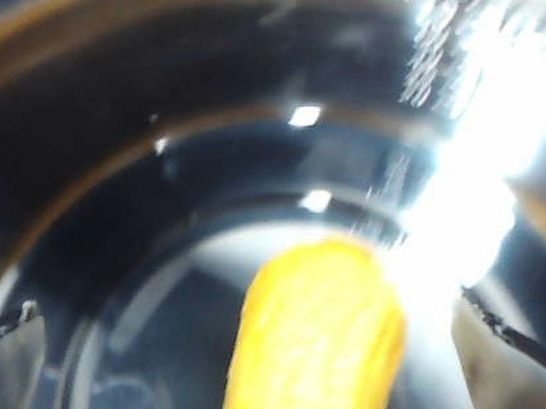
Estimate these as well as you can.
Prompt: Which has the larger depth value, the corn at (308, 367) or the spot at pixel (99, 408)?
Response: The spot at pixel (99, 408).

